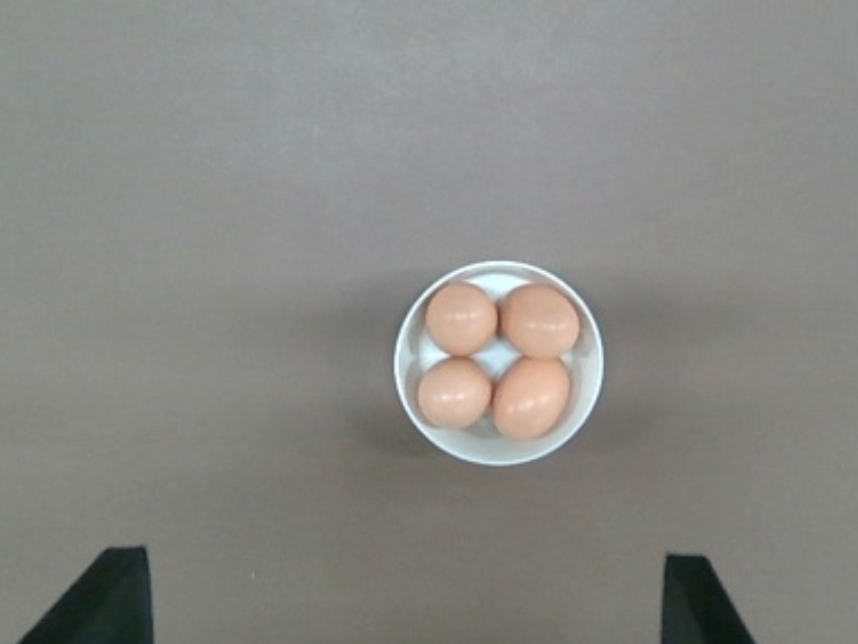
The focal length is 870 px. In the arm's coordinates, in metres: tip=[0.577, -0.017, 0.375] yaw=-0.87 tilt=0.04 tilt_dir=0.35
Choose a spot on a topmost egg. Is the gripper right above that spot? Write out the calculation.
Topmost egg: at (458, 309)
Going straight down, the gripper lands at: (439, 317)
Error right in the image ~ 0.012 m
Error up in the image ~ 0.005 m
Image right, in the arm's axes = (cos(yaw), sin(yaw)) = (cos(-0.87), sin(-0.87)) = (0.645, -0.764)
Image up, in the arm's axes = (-sin(yaw), cos(yaw)) = (0.764, 0.645)
Move = error right * image right + error up * image up = 0.012 * (0.645, -0.764) + 0.005 * (0.764, 0.645) = (0.012, -0.006) m
New position = tip + move = (0.577, -0.017) + (0.012, -0.006) = (0.589, -0.023) m
Length of the move = sqrt(0.012**2 + (-0.006)**2) = 0.013 m
Lined up (within 0.02 m)? 0.013 < 0.02, so yes
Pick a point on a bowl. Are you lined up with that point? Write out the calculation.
Bowl: at (478, 444)
Going straight down, the gripper lands at: (439, 317)
Error right in the image ~ 0.022 m
Error up in the image ~ -0.078 m
Image right, in the arm's axes = (cos(yaw), sin(yaw)) = (cos(-0.87), sin(-0.87)) = (0.645, -0.764)
Image up, in the arm's axes = (-sin(yaw), cos(yaw)) = (0.764, 0.645)
Move = error right * image right + error up * image up = 0.022 * (0.645, -0.764) + (-0.078) * (0.764, 0.645) = (-0.045, -0.067) m
New position = tip + move = (0.577, -0.017) + (-0.045, -0.067) = (0.532, -0.084) m
Length of the move = sqrt((-0.045)**2 + (-0.067)**2) = 0.081 m
Lined up (within 0.02 m)? 0.081 >= 0.02, so no
